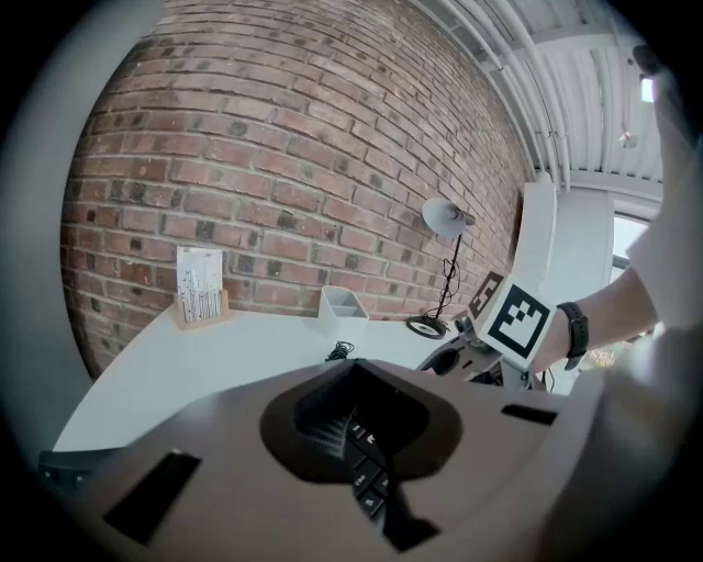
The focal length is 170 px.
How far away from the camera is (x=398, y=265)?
52.6 centimetres

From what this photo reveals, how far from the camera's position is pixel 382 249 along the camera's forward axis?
1.585 ft

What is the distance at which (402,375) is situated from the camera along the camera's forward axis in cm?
7.8

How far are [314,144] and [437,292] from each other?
2.250 feet

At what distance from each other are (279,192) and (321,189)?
0.319ft

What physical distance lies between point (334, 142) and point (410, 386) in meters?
0.479

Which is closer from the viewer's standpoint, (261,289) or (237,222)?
(237,222)

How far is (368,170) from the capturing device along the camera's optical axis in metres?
0.395

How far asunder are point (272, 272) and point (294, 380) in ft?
1.115

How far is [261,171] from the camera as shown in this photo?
294mm

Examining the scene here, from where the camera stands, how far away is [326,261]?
417mm

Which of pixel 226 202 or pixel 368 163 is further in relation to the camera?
pixel 368 163

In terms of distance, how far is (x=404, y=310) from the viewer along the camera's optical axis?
0.598 meters

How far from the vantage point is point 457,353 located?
0.553 ft

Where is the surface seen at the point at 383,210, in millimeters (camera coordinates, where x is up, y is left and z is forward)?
(201, -91, 449)

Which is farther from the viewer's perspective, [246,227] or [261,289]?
[261,289]

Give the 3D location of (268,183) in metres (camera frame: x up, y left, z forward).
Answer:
(0.210, 0.181, 0.308)

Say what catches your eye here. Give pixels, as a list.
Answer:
- keys (369, 475)
